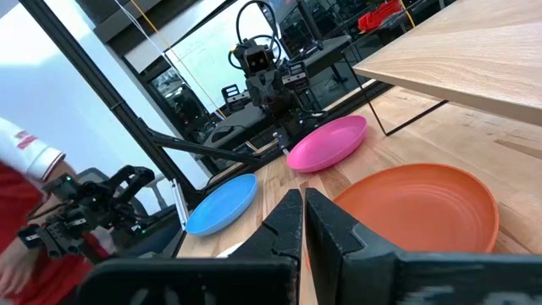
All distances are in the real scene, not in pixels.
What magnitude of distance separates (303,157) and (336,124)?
0.381ft

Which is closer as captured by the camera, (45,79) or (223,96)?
(223,96)

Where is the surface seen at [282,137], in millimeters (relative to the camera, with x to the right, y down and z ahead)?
(17, -43, 777)

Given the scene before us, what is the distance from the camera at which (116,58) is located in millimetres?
3494

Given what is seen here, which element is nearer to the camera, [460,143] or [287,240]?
[287,240]

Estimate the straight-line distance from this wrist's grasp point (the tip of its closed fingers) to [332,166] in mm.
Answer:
449

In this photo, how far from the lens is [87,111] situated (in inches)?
111.02

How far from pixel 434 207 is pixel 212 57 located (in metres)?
3.328

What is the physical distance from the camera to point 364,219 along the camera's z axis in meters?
0.357

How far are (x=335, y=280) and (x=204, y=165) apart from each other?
4.003m

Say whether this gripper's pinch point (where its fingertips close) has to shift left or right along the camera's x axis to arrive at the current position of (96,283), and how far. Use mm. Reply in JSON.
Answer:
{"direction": "left", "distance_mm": 34}

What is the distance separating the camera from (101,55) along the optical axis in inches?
131.90

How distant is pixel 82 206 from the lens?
0.724 m

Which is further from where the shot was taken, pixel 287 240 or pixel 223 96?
pixel 223 96

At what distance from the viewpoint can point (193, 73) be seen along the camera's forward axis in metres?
3.327

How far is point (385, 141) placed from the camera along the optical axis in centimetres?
50.7

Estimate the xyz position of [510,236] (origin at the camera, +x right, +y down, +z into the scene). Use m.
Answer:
(0.209, 0.075, 0.244)

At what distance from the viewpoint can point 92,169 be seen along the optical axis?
2.058 meters

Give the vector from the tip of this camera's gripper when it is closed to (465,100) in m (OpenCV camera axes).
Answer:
(0.123, -0.056, 0.084)

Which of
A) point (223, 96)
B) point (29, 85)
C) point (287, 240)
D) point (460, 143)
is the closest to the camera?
point (287, 240)

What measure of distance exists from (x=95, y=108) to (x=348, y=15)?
3.056 m

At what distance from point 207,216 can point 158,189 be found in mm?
1759

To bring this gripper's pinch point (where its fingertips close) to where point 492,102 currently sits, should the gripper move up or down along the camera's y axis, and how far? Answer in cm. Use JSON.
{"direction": "up", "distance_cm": 5.0}

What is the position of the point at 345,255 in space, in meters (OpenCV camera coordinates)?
(0.015, 0.022, 0.059)

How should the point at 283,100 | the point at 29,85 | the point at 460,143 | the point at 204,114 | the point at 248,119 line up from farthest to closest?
the point at 204,114, the point at 29,85, the point at 248,119, the point at 283,100, the point at 460,143

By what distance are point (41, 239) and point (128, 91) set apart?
10.556 ft

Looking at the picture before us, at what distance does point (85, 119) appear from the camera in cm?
281.8
